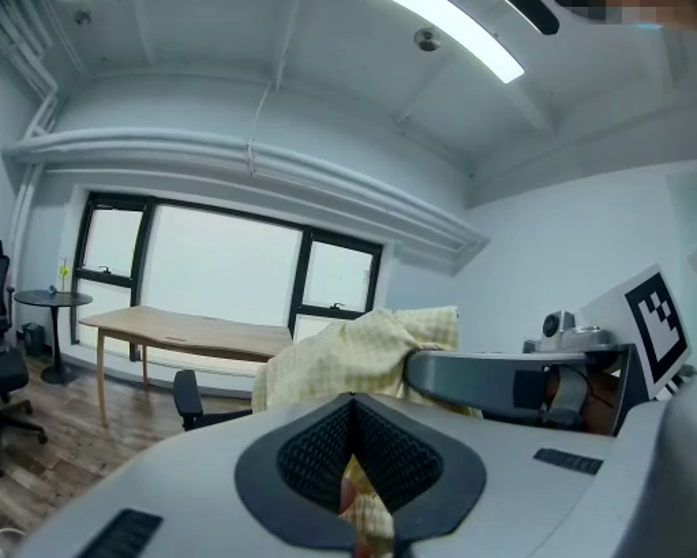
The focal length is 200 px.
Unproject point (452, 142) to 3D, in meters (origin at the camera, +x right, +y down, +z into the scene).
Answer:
(1.413, -1.909, 2.421)

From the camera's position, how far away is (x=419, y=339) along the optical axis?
13.2 centimetres

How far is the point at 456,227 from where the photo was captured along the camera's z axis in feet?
6.915

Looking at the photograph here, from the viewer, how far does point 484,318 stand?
7.109 ft

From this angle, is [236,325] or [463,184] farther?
[463,184]

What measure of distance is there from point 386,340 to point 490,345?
8.472 feet

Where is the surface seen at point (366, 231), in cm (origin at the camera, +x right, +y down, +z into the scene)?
(19.9, -54.1, 229.9)

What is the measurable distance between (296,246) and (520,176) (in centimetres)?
282.3

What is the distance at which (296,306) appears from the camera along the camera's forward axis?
2.169 m

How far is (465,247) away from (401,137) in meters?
1.687

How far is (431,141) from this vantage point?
2469 millimetres

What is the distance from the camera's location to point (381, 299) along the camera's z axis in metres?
2.409

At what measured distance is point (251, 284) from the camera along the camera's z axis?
2.079 metres

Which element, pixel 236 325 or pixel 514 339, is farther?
pixel 514 339

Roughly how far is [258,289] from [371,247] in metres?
1.417

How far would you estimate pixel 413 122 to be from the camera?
2268mm

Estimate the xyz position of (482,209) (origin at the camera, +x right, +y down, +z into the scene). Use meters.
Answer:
(1.802, -0.973, 2.464)

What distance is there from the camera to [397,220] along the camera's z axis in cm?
237.9

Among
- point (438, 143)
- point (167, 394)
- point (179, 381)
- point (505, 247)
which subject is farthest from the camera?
point (438, 143)

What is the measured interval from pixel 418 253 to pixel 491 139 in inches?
74.01

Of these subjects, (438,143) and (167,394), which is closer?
(167,394)

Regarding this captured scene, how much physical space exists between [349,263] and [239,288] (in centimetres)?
127.4

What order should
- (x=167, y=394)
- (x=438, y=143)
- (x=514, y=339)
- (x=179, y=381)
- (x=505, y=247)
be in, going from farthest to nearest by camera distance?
(x=438, y=143) → (x=505, y=247) → (x=514, y=339) → (x=167, y=394) → (x=179, y=381)
